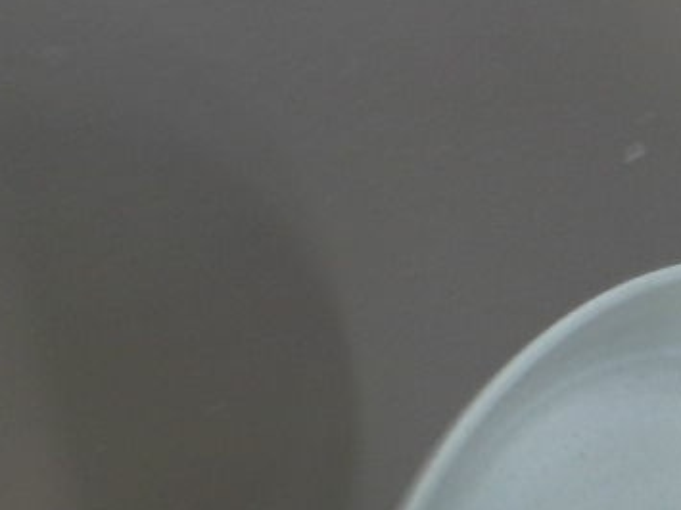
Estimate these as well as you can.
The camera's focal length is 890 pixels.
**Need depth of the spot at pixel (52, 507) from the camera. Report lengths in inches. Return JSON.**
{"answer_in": 8}

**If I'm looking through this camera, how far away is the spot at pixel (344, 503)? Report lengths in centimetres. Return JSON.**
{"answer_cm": 26}

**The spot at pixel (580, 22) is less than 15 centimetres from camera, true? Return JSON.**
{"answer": false}

